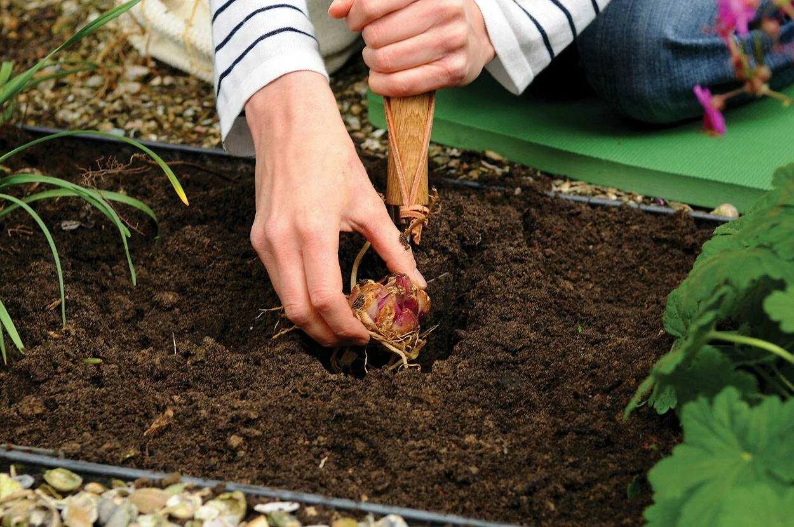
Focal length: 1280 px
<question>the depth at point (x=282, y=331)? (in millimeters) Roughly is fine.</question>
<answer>approx. 1003 mm</answer>
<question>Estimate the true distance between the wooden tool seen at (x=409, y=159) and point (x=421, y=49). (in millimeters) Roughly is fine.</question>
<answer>approx. 90 mm</answer>
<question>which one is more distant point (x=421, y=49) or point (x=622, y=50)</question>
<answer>point (x=622, y=50)</answer>
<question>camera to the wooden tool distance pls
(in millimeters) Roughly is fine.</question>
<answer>approx. 1034 mm</answer>
